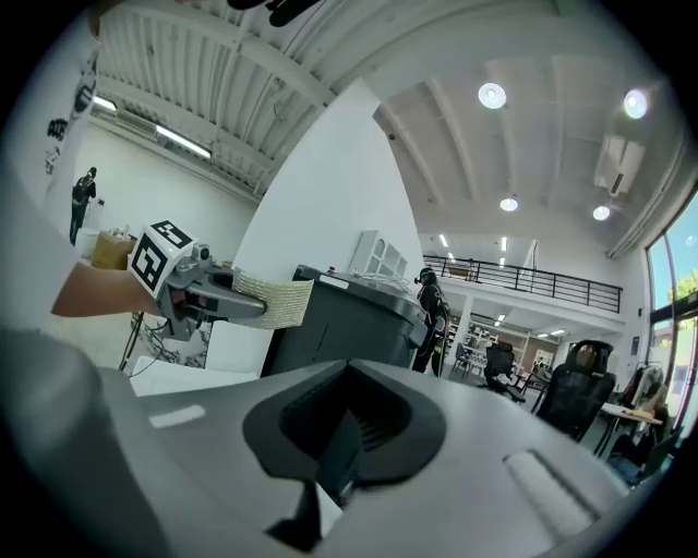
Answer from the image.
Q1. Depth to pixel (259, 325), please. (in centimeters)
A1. 20.3 cm, roughly.

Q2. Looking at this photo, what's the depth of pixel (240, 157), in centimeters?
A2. Estimated at 208.8 cm.

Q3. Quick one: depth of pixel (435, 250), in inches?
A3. Around 217.0 in.

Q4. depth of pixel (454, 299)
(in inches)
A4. The camera is 178.9 in from pixel (454, 299).

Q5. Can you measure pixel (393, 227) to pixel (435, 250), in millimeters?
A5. Roughly 4080 mm.

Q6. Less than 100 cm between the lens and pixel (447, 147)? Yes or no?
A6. no

